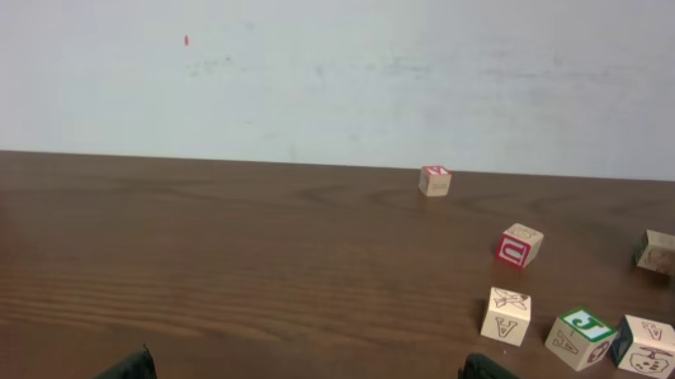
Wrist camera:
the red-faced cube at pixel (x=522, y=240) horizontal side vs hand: Right.
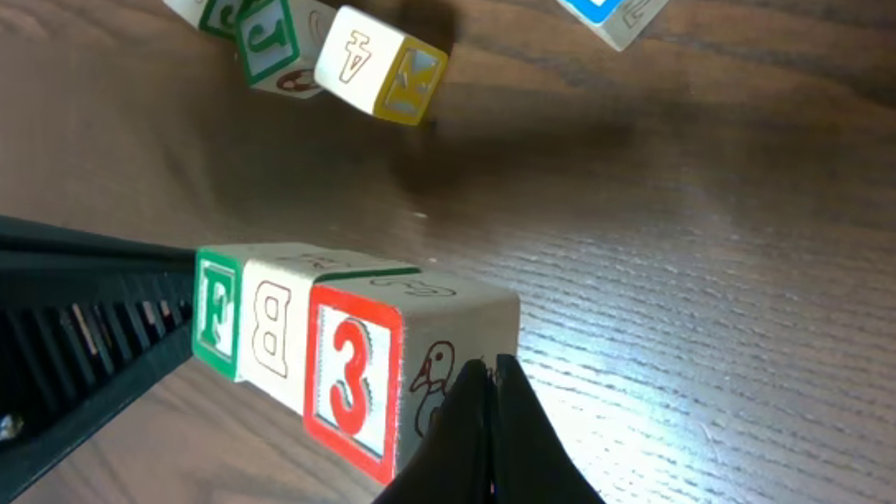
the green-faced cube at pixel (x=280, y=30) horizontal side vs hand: Left.
